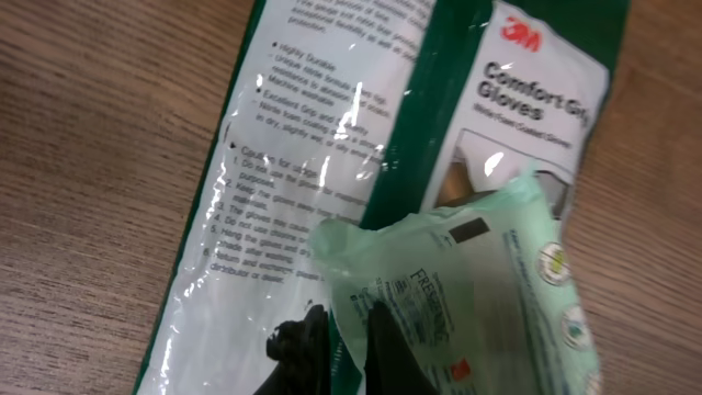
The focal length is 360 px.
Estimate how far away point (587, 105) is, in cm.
13.9
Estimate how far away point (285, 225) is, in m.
0.122
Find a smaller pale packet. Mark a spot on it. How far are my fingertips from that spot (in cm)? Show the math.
Where the fingertips would meet: at (348, 324), depth ≈ 9.5 cm
Smaller pale packet: at (464, 267), depth ≈ 10.1 cm
Ahead = object depth - fingertip depth = 10.1 - 9.5 = 0.6 cm
Right of the fingertips ≈ 3.3 cm
Down from the fingertips ≈ -1.4 cm
Straight-line distance = √(ahead² + right² + down²) = √(0.6² + 3.3² + (-1.4)²) = 3.6 cm
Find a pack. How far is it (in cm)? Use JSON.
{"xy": [393, 93], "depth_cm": 12.4}
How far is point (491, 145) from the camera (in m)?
0.128
